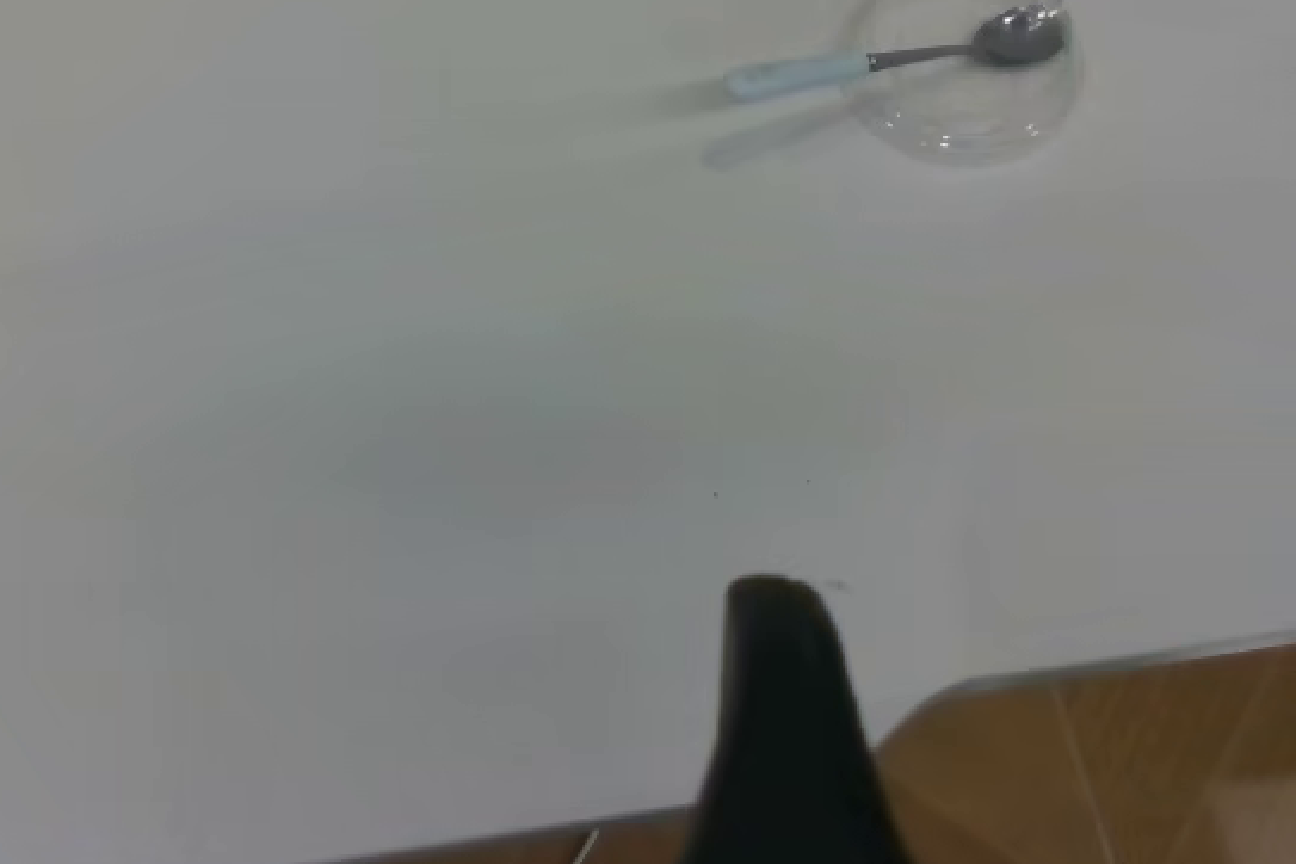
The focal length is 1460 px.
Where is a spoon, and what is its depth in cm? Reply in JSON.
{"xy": [1027, 34], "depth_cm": 55.8}
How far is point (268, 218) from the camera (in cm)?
54.2
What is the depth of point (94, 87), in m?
0.57
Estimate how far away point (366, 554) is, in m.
0.49
